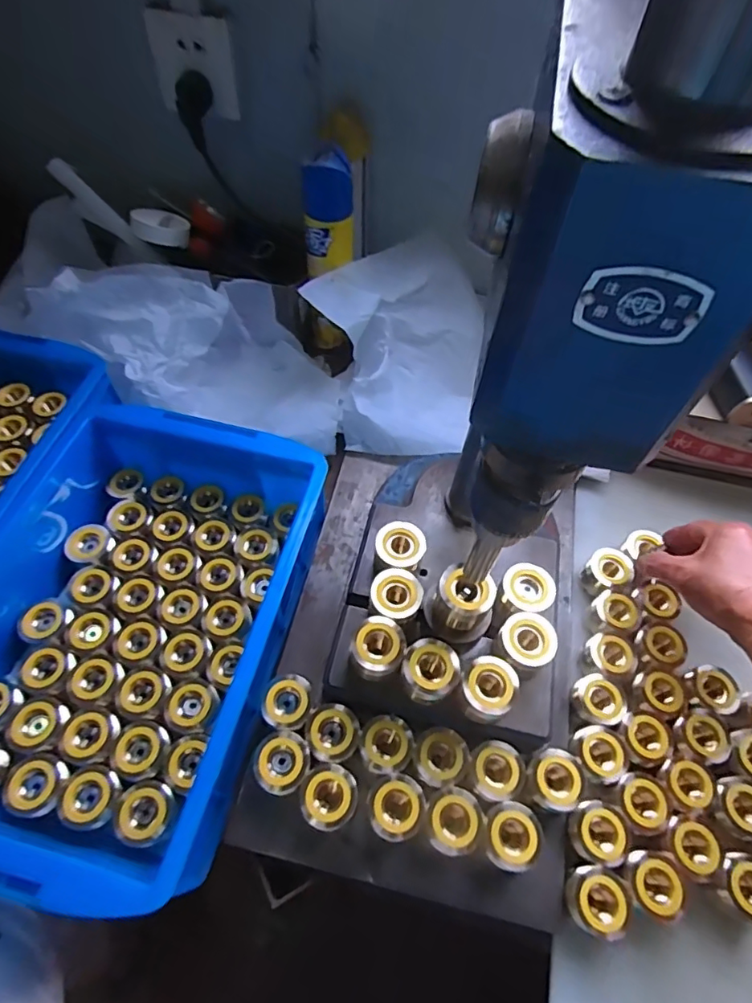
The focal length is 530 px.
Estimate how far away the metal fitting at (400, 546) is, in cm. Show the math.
Edge pixels: (374, 546), (426, 546)
True size: about 4.4 cm
Apparent size = 426 - 374 = 52 px
Distance from the camera = focal length * true size / apparent size = 530 * 4.4 / 52 = 44.8 cm
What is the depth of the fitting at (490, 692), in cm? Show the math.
Edge pixels: (489, 655), (489, 722)
True size: about 5.0 cm
Apparent size = 722 - 655 = 67 px
Distance from the camera = focal length * true size / apparent size = 530 * 5.0 / 67 = 39.6 cm
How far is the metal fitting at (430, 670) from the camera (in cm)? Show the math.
Edge pixels: (430, 638), (430, 702)
True size: about 4.8 cm
Apparent size = 702 - 638 = 64 px
Distance from the camera = focal length * true size / apparent size = 530 * 4.8 / 64 = 39.8 cm
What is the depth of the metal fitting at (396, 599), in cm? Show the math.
Edge pixels: (399, 568), (399, 623)
True size: about 4.3 cm
Apparent size = 623 - 568 = 55 px
Distance from the camera = focal length * true size / apparent size = 530 * 4.3 / 55 = 41.4 cm
